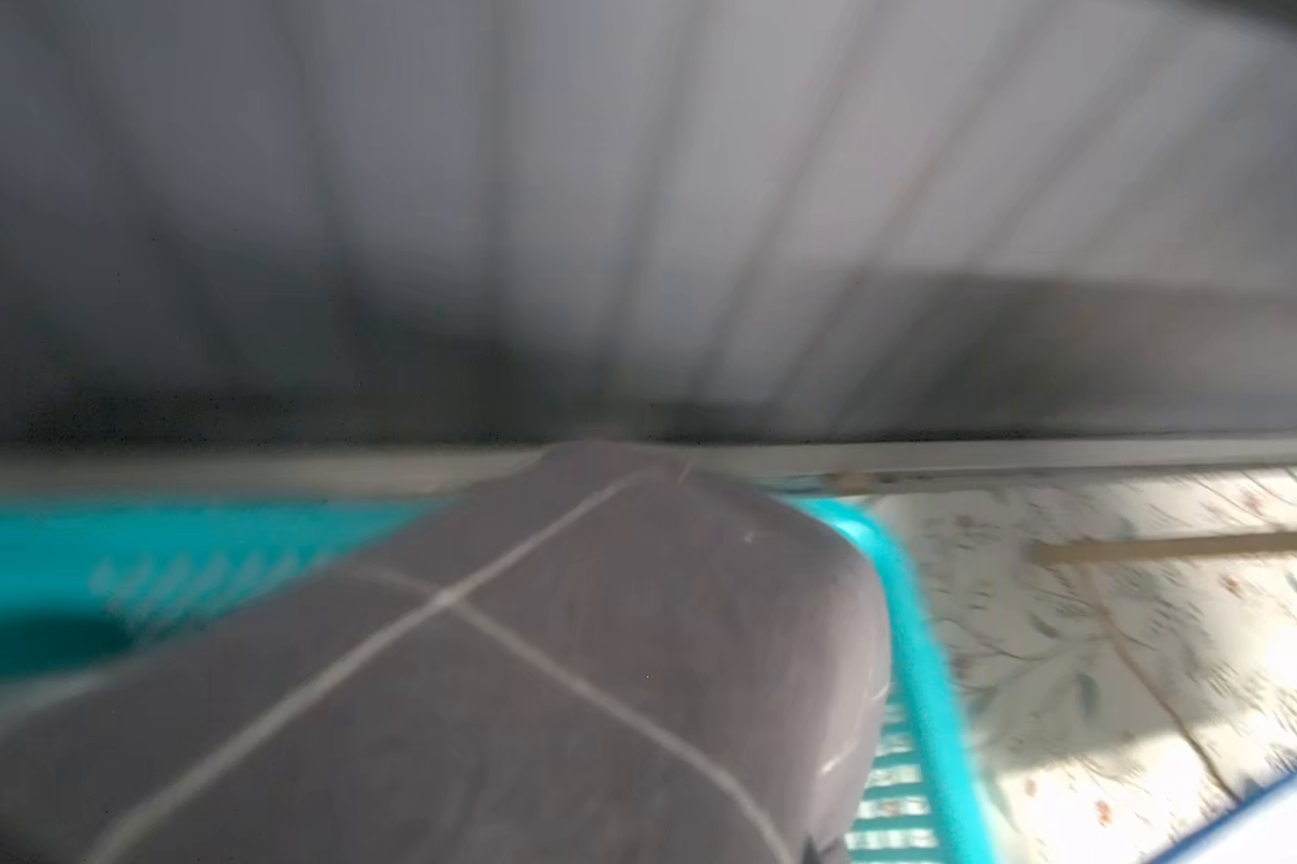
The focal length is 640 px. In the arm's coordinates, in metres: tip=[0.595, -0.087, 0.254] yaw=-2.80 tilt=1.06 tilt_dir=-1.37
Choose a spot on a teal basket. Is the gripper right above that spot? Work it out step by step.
Teal basket: pixel (913, 619)
Spot straight below the gripper: (564, 856)
Error right in the picture: about 0.126 m
Error up in the picture: about 0.077 m
Picture right, in the arm's axes = (cos(yaw), sin(yaw)) = (cos(-2.80), sin(-2.80)) = (-0.942, -0.335)
Picture up, in the arm's axes = (-sin(yaw), cos(yaw)) = (0.335, -0.942)
Move = error right * picture right + error up * picture up = 0.126 * (-0.942, -0.335) + 0.077 * (0.335, -0.942) = (-0.093, -0.115) m
New position = tip + move = (0.595, -0.087) + (-0.093, -0.115) = (0.502, -0.202) m
Distance to move = sqrt((-0.093)^2 + (-0.115)^2) = 0.148 m
Lined up (within 0.02 m)? 0.148 >= 0.02, so no
